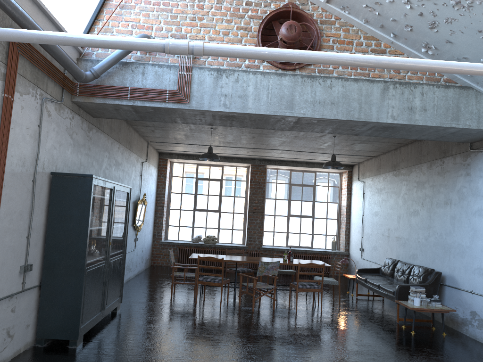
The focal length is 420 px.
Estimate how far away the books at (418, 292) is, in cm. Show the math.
Opposite edges: (409, 292), (425, 293)
Physical span ≈ 30.4 cm
Span in the image = sqrt((425 - 409)^2 + (293 - 292)^2) = 16 px
Depth = focal length * physical span / span in the image = 420 * 30.4 / 16 = 798.0 cm
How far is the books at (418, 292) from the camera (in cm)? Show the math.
Opposite edges: (409, 291), (425, 291)
Physical span ≈ 28.8 cm
Span in the image = 425 - 409 = 16 px
Depth = focal length * physical span / span in the image = 420 * 28.8 / 16 = 756.0 cm
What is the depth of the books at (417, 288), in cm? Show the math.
Opposite edges: (410, 287), (424, 287)
Physical span ≈ 27.4 cm
Span in the image = 424 - 410 = 14 px
Depth = focal length * physical span / span in the image = 420 * 27.4 / 14 = 822.0 cm
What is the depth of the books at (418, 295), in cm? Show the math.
Opposite edges: (409, 295), (425, 295)
Physical span ≈ 29.6 cm
Span in the image = 425 - 409 = 16 px
Depth = focal length * physical span / span in the image = 420 * 29.6 / 16 = 777.0 cm
